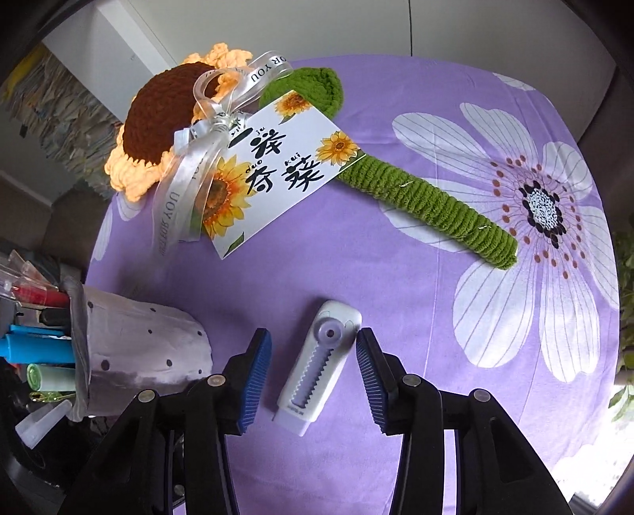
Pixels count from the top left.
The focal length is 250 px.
Give me the range from the camera to the green stem.
Answer:
12.0 cm
Which object has the greater depth, the crochet sunflower or the white retractable eraser?
Answer:
the crochet sunflower
The white retractable eraser width?
Answer:
2.4 cm
Tell me the distance between the printed card located at (x=277, y=166) and the crochet sunflower located at (x=159, y=115).
Answer:
13.9 cm
